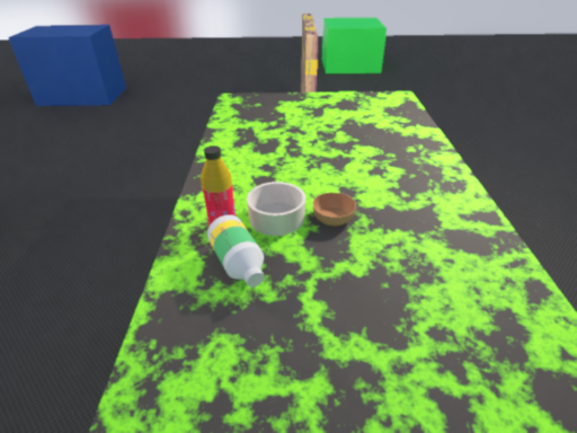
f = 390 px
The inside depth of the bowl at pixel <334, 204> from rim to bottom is 3.0 cm.
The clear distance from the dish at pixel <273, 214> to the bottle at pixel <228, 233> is 3.4 cm.
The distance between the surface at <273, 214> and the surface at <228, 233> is 10.5 cm.
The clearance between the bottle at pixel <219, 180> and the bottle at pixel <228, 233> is 2.1 cm.
